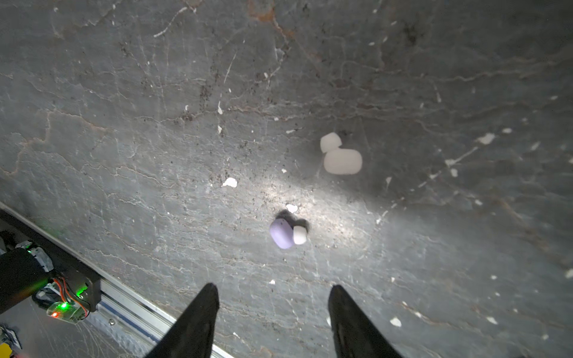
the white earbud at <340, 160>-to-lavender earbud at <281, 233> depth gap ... 1.0 in
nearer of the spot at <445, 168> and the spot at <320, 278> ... the spot at <445, 168>
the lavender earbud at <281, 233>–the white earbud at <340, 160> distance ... 2.5 in
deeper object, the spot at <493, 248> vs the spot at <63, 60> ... the spot at <63, 60>
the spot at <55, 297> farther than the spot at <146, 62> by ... 5.3 in
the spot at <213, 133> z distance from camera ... 5.9 in
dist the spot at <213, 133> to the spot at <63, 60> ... 6.0 in
